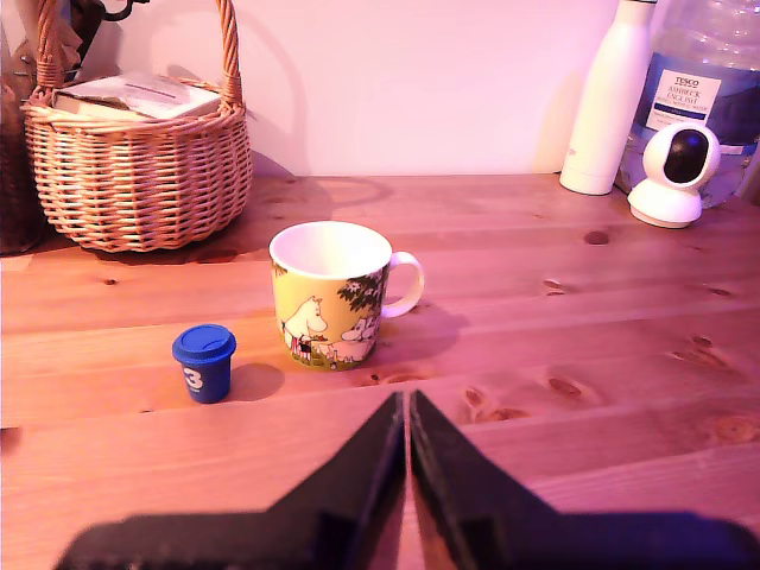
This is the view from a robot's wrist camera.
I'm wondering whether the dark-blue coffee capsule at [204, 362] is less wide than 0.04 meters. yes
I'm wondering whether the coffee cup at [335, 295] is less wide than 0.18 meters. yes
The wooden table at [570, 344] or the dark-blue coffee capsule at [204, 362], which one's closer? the dark-blue coffee capsule
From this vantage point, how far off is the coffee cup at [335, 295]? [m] 0.335 meters
